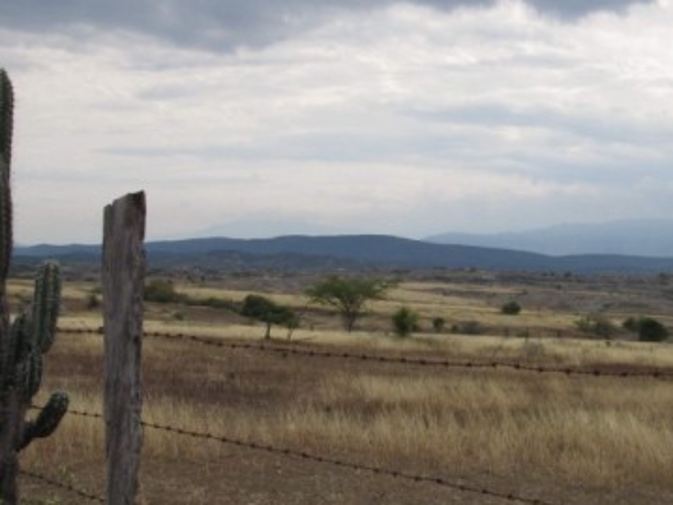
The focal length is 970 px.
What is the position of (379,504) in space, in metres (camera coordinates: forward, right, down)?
(10.29, 0.47, 2.68)

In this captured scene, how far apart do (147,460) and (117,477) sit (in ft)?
24.4

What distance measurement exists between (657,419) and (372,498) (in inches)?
290

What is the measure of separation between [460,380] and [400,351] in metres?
9.28

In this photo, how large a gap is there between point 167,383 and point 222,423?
7464 millimetres

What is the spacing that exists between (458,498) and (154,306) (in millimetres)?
51014

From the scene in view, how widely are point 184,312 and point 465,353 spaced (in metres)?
26.0

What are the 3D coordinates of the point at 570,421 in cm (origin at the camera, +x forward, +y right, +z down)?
(1409, 347, 250)

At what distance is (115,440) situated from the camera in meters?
4.70

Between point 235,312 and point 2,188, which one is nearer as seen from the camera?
point 2,188

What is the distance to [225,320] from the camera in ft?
175

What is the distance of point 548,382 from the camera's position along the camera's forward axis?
77.7 feet

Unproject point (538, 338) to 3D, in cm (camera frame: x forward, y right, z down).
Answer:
(4758, 1010, 432)

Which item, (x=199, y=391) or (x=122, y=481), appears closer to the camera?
(x=122, y=481)

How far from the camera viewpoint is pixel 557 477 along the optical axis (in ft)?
38.1

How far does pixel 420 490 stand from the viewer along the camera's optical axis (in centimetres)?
1091

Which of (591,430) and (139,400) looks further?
(591,430)

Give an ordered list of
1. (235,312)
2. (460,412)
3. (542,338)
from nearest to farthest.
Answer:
(460,412) < (542,338) < (235,312)

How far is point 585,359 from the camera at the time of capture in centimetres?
3253

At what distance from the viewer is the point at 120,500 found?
15.5 ft

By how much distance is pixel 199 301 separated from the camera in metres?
65.4

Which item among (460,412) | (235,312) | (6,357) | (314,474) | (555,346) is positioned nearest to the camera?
(6,357)

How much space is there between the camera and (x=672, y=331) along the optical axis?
215ft
